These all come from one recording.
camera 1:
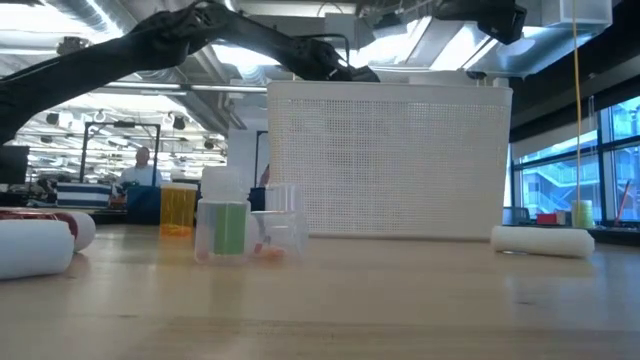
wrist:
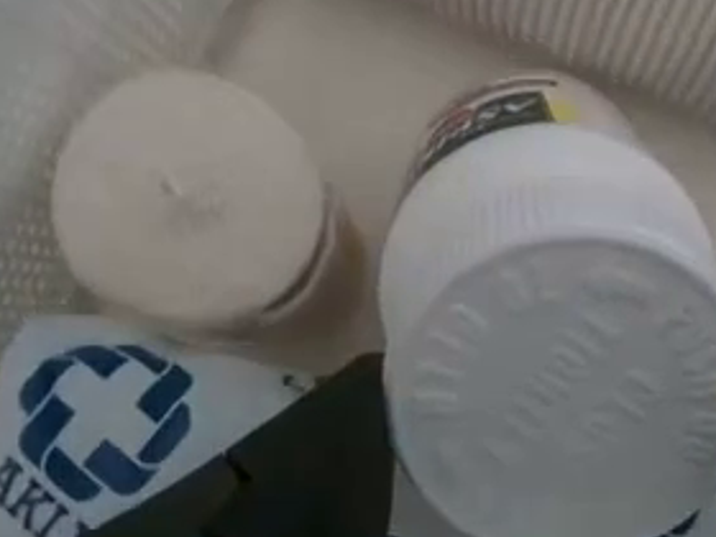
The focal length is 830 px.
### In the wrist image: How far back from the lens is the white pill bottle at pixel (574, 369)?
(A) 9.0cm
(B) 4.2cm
A

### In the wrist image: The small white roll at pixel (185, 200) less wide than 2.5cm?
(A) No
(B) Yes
A

